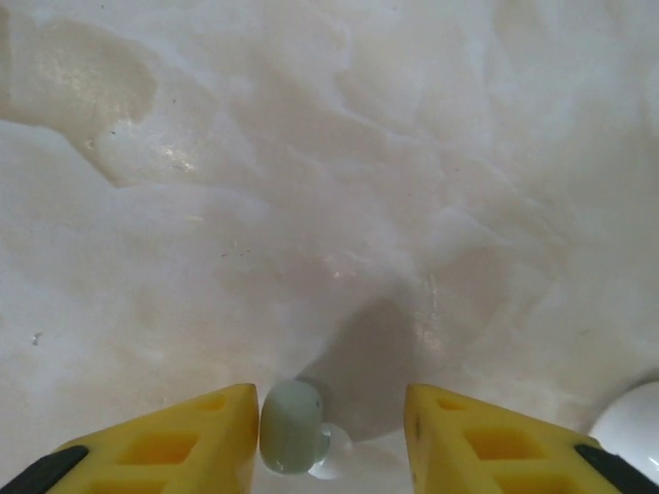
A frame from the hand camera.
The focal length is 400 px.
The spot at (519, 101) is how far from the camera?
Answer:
9.9 centimetres
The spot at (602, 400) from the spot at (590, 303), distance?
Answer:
3.0 centimetres
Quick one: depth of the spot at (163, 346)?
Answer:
9.4 centimetres
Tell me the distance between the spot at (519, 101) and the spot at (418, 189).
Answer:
3.4 centimetres
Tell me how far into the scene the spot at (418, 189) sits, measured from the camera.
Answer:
9.8 centimetres
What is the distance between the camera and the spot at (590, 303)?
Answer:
10.9 centimetres
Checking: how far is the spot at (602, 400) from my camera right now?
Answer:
11.4 centimetres
